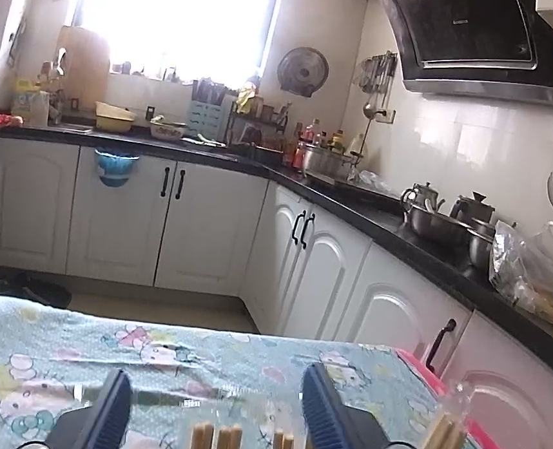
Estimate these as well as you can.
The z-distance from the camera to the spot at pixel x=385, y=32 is 2.07 meters.
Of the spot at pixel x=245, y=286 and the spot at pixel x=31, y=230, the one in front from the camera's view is the spot at pixel x=31, y=230.
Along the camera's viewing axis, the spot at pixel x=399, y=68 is 1.92 meters out.
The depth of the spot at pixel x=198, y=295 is 1.85 meters.
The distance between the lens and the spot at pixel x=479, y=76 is 1.29 meters.
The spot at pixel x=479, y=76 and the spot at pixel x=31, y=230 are 1.92 meters apart.
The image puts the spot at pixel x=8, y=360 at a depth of 0.36 meters.
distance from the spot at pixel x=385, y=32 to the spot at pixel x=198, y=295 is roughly 1.80 meters
